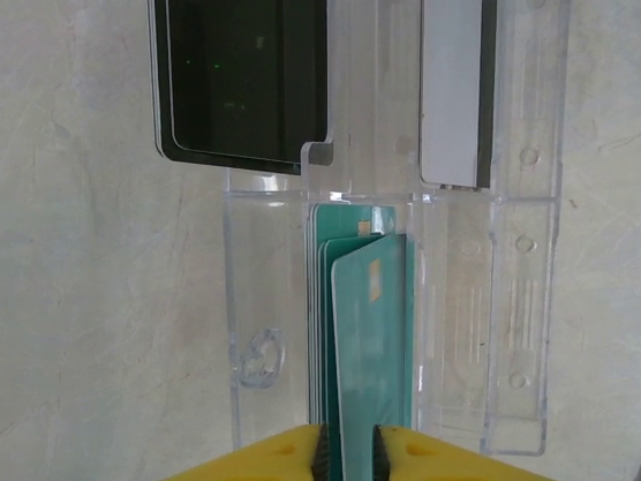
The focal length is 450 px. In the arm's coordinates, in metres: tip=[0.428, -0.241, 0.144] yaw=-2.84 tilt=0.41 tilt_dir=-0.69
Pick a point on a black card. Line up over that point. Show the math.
Black card: at (240, 81)
Where the gripper would land: (384, 381)
Error right in the picture: about -0.031 m
Error up in the picture: about 0.080 m
Picture right, in the arm's axes = (cos(yaw), sin(yaw)) = (cos(-2.84), sin(-2.84)) = (-0.955, -0.297)
Picture up, in the arm's axes = (-sin(yaw), cos(yaw)) = (0.297, -0.955)
Move = error right * picture right + error up * picture up = -0.031 * (-0.955, -0.297) + 0.080 * (0.297, -0.955) = (0.053, -0.067) m
Goal = tip + move = (0.428, -0.241) + (0.053, -0.067) = (0.481, -0.308) m
Distance to move = sqrt(0.053^2 + (-0.067)^2) = 0.085 m
Lined up already (within 0.02 m)? 0.085 >= 0.02, so no
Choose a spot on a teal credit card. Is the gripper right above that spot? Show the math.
Teal credit card: at (371, 333)
Where the gripper would land: (384, 381)
Error right in the picture: about -0.003 m
Error up in the picture: about 0.014 m
Picture right, in the arm's axes = (cos(yaw), sin(yaw)) = (cos(-2.84), sin(-2.84)) = (-0.955, -0.297)
Picture up, in the arm's axes = (-sin(yaw), cos(yaw)) = (0.297, -0.955)
Move = error right * picture right + error up * picture up = -0.003 * (-0.955, -0.297) + 0.014 * (0.297, -0.955) = (0.007, -0.012) m
Goal = tip + move = (0.428, -0.241) + (0.007, -0.012) = (0.435, -0.253) m
Distance to move = sqrt(0.007^2 + (-0.012)^2) = 0.014 m
Lined up (within 0.02 m)? 0.014 < 0.02, so yes
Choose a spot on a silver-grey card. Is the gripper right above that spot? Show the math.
Silver-grey card: at (452, 94)
Where the gripper would land: (384, 381)
Error right in the picture: about 0.018 m
Error up in the picture: about 0.085 m
Picture right, in the arm's axes = (cos(yaw), sin(yaw)) = (cos(-2.84), sin(-2.84)) = (-0.955, -0.297)
Picture up, in the arm's axes = (-sin(yaw), cos(yaw)) = (0.297, -0.955)
Move = error right * picture right + error up * picture up = 0.018 * (-0.955, -0.297) + 0.085 * (0.297, -0.955) = (0.008, -0.087) m
Goal = tip + move = (0.428, -0.241) + (0.008, -0.087) = (0.436, -0.328) m
Distance to move = sqrt(0.008^2 + (-0.087)^2) = 0.087 m
Lined up (within 0.02 m)? 0.087 >= 0.02, so no
